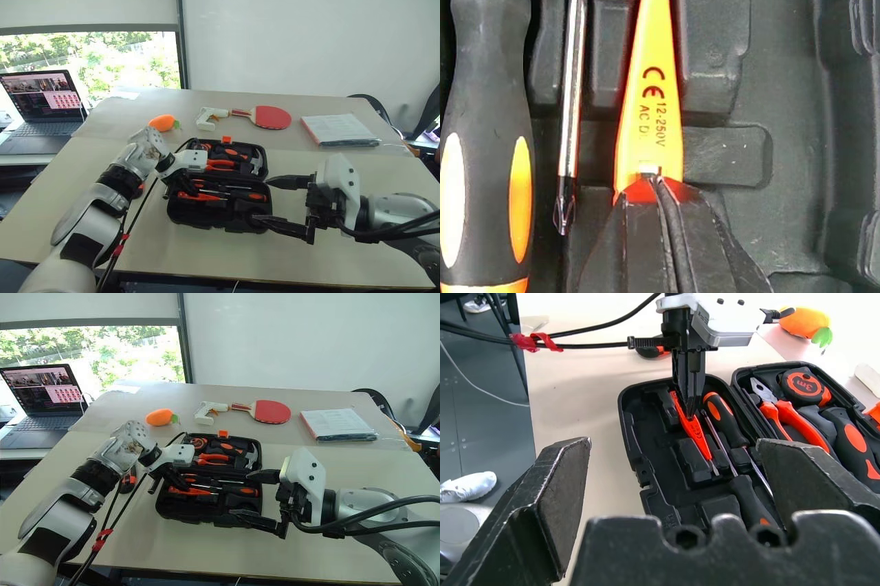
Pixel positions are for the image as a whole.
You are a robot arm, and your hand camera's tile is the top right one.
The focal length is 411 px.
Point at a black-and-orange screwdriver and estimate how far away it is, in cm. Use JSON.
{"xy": [482, 189], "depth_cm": 9.2}
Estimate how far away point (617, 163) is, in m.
0.10
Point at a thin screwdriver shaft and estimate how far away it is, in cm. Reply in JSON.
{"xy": [569, 117], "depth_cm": 10.3}
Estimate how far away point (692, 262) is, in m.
0.06
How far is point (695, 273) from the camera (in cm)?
6.2
